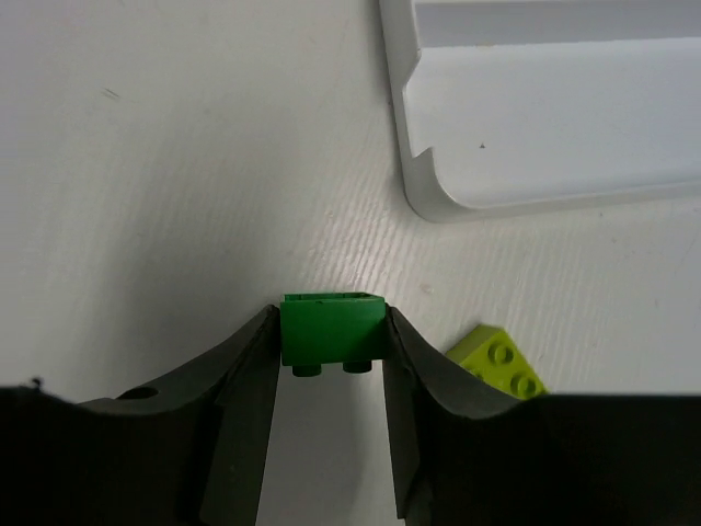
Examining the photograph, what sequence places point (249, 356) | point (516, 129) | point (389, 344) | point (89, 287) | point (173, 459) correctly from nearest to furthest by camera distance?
point (173, 459)
point (249, 356)
point (389, 344)
point (89, 287)
point (516, 129)

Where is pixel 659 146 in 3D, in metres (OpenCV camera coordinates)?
(0.152, -0.061, 0.209)

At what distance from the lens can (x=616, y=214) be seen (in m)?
0.205

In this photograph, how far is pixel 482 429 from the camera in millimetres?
44

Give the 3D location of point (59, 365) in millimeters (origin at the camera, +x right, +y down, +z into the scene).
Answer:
(-112, 37, 163)

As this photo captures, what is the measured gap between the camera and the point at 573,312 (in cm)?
19.9

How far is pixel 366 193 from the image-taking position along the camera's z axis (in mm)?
186

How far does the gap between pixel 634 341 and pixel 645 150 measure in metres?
0.093

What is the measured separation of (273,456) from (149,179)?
0.123 meters

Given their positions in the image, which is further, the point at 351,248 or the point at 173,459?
the point at 351,248

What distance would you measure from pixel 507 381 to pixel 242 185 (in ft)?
0.441

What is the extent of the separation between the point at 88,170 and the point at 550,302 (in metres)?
0.206

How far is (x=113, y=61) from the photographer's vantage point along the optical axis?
0.564 ft

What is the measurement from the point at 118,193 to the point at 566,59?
0.210 m

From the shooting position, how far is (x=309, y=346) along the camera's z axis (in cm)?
12.8

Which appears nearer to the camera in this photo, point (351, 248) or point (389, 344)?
point (389, 344)

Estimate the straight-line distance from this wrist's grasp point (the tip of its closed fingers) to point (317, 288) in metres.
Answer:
0.034

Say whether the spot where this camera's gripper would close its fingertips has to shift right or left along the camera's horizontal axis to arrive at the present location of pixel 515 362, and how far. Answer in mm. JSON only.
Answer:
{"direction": "right", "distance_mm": 73}

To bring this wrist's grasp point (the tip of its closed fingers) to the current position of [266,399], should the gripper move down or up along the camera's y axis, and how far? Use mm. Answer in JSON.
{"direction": "down", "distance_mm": 18}

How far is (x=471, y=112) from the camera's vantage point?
0.193 meters

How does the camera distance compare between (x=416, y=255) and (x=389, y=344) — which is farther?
(x=416, y=255)

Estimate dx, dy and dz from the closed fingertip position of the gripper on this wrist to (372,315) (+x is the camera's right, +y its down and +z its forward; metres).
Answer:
(0.013, -0.003, -0.020)

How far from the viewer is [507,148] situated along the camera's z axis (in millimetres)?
196

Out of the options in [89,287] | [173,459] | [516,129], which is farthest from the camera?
[516,129]

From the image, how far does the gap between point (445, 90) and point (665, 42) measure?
12.1 cm

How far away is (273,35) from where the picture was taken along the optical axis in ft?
0.601

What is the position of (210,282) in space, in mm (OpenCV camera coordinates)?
(-57, 5, 174)
